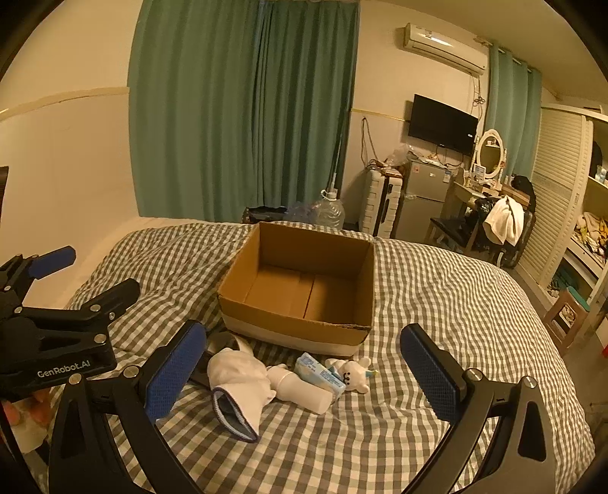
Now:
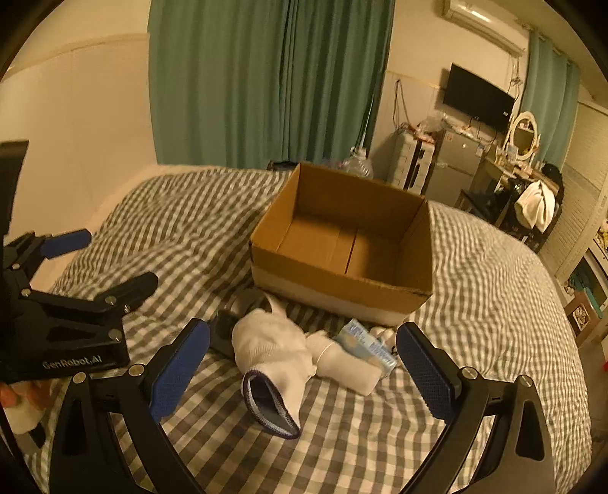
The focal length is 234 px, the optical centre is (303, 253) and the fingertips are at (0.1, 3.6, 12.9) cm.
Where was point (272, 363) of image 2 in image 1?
[233, 384]
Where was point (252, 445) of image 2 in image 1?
[222, 447]
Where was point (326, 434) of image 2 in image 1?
[281, 441]
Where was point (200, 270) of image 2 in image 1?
[180, 318]
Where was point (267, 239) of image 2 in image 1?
[233, 291]
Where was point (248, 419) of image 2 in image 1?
[220, 429]
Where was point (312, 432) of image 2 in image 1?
[269, 439]
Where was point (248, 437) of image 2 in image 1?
[219, 441]
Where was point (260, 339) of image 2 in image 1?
[227, 370]
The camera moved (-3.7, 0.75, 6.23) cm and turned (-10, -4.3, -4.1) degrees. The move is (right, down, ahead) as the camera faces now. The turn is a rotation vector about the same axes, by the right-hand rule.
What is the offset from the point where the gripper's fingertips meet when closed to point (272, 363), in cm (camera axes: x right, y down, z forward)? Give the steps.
In image 1: (233, 384)
Lens distortion: too large to triangulate
Estimated depth ~ 16.0 cm
Right of the camera ~ -2.3 cm
Down from the camera ~ 8.1 cm
Offset = (right, down, depth) - fingertips = (-2.3, 8.1, 16.0) - (0.1, 3.6, 12.9) = (-2.4, 4.5, 3.1) cm
If I closed now, would that point be between the fingertips? no
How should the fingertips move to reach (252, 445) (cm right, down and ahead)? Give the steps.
In image 1: (222, 447)
Lens distortion: too large to triangulate
Estimated depth ~ 12.1 cm
Right of the camera ~ -3.5 cm
Down from the camera ~ 13.5 cm
Offset = (right, down, depth) - fingertips = (-3.5, 13.5, 12.1) - (0.1, 3.6, 12.9) = (-3.6, 9.9, -0.8) cm
If I closed now, would that point be between the fingertips? no
